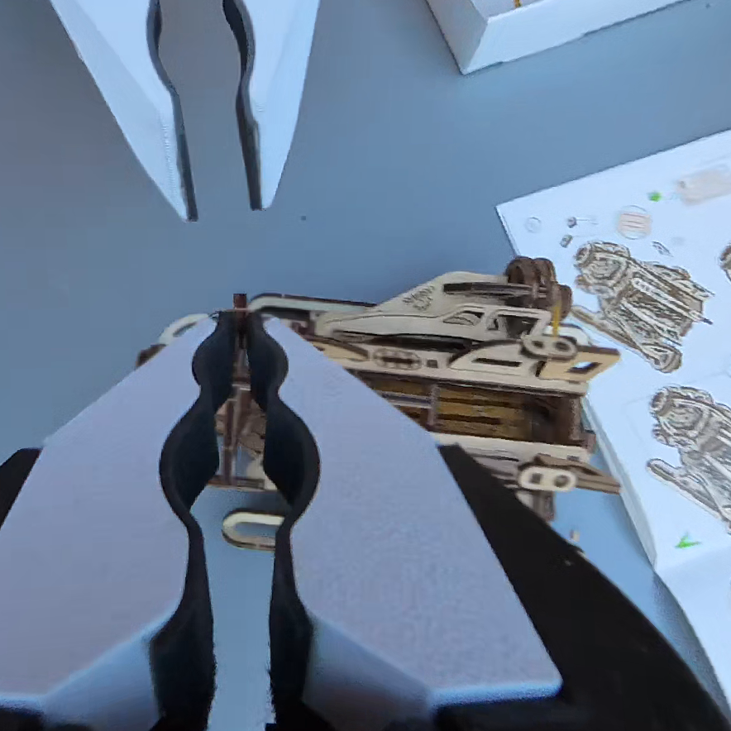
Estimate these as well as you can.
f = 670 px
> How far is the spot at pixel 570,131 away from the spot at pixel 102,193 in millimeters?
Straight line: 201 millimeters.
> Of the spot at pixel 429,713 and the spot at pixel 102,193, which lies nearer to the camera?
The spot at pixel 429,713 is nearer the lens.
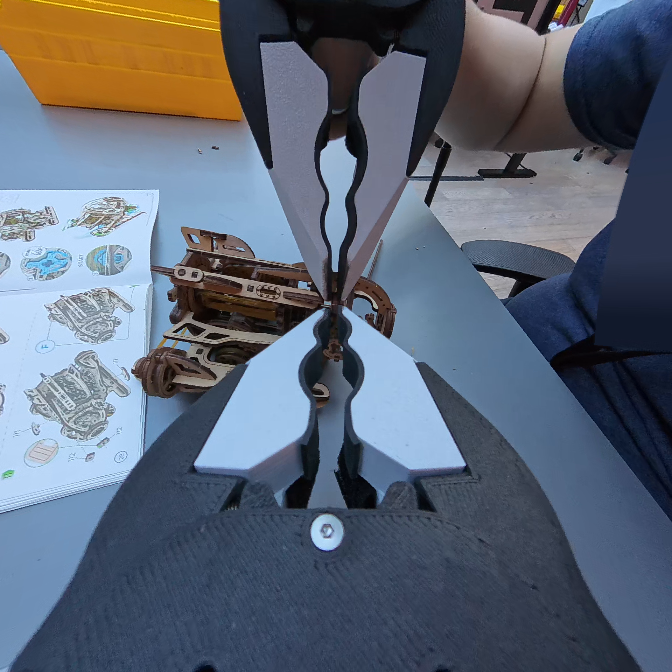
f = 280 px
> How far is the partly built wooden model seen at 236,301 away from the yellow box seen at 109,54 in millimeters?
Straight line: 449 millimeters.
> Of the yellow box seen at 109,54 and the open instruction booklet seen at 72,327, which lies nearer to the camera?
The open instruction booklet is nearer the lens.
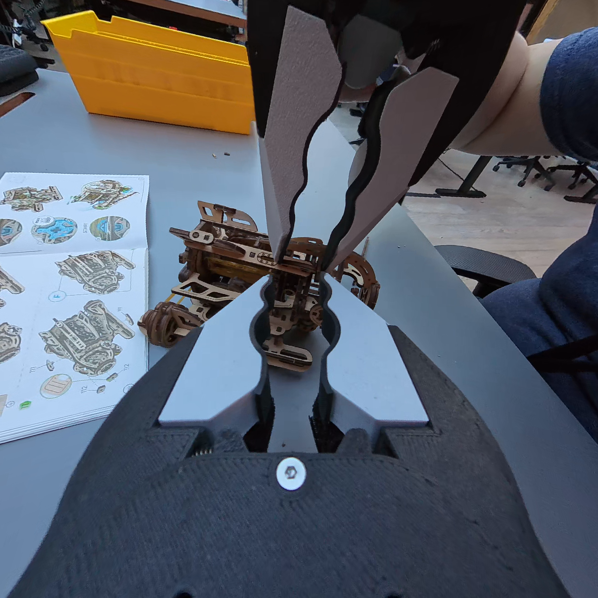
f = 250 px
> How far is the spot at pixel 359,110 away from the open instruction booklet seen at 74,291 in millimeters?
Straight line: 4738 millimeters.
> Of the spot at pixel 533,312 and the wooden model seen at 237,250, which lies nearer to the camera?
The wooden model seen at 237,250 is nearer the lens.
